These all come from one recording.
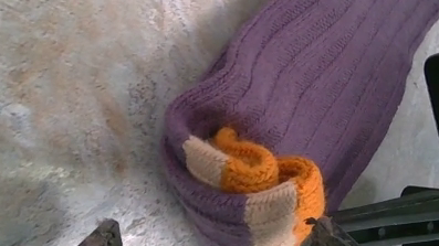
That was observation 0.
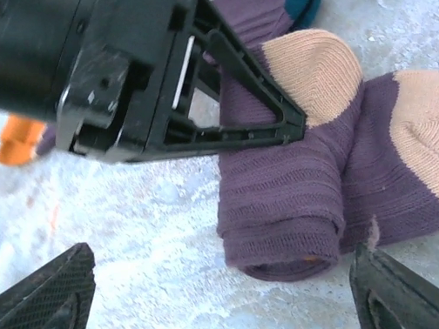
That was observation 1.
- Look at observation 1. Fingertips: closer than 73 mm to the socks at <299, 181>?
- Yes
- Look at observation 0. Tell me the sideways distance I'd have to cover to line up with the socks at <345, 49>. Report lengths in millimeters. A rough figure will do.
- Right 47 mm
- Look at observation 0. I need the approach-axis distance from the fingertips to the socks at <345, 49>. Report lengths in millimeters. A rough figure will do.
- 78 mm
